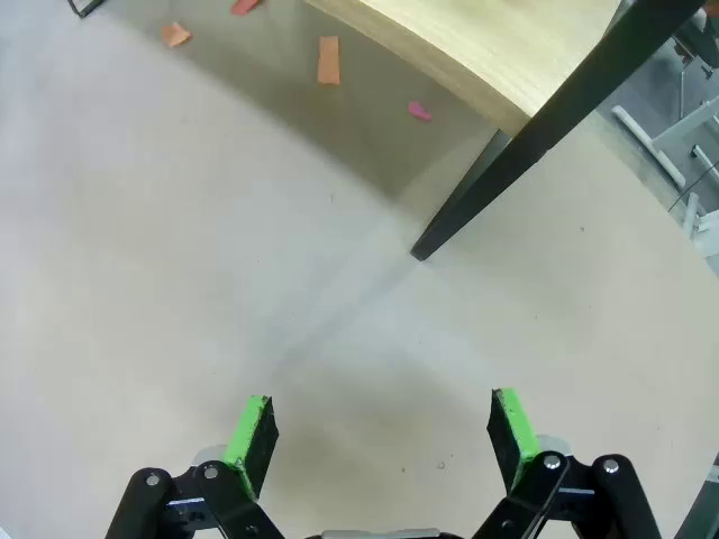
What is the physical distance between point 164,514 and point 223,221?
0.684 ft

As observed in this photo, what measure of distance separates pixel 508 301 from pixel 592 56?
0.214 meters

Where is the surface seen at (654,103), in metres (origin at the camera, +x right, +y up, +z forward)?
(1.396, 0.828, 1.412)

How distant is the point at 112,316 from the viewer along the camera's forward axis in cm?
23.7

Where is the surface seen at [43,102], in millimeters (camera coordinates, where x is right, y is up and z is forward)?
(-277, 155, 253)

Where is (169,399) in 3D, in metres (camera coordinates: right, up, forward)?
(-0.122, -0.077, 0.234)

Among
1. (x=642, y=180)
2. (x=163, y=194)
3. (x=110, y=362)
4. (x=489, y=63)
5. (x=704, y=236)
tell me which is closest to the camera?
(x=489, y=63)

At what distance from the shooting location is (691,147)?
4.391 feet

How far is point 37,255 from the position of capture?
235 millimetres

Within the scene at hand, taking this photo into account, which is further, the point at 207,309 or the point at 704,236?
the point at 704,236

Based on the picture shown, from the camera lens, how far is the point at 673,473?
0.266 metres

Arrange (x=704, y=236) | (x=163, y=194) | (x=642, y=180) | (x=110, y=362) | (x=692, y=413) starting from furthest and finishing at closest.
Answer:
(x=642, y=180) > (x=704, y=236) > (x=692, y=413) > (x=163, y=194) > (x=110, y=362)

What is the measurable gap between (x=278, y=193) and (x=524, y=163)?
0.178 m

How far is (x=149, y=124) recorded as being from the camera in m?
0.261

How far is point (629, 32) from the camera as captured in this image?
0.061m

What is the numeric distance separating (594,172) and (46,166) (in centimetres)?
45.6

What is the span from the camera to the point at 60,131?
0.824 feet

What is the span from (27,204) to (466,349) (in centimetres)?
35.1

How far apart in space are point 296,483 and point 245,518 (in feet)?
0.601

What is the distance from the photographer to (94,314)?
236 mm

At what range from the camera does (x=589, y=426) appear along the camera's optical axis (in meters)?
0.263

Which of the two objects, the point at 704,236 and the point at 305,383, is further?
the point at 704,236

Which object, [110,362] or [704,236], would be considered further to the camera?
[704,236]
